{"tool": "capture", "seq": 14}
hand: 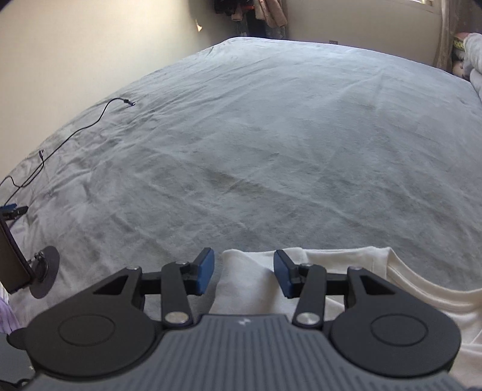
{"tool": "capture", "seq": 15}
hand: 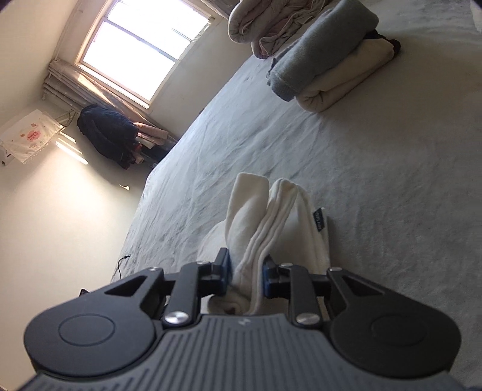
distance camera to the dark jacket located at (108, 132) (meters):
2.156
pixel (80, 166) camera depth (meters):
2.062
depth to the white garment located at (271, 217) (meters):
0.147
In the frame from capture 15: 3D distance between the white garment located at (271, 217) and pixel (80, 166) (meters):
2.713
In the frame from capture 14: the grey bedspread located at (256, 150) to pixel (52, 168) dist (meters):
0.529
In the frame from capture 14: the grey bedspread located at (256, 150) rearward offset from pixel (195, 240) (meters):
0.089
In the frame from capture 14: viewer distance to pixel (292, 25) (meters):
1.706
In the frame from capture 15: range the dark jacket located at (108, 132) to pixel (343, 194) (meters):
2.654
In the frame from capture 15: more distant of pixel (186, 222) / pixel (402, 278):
pixel (186, 222)
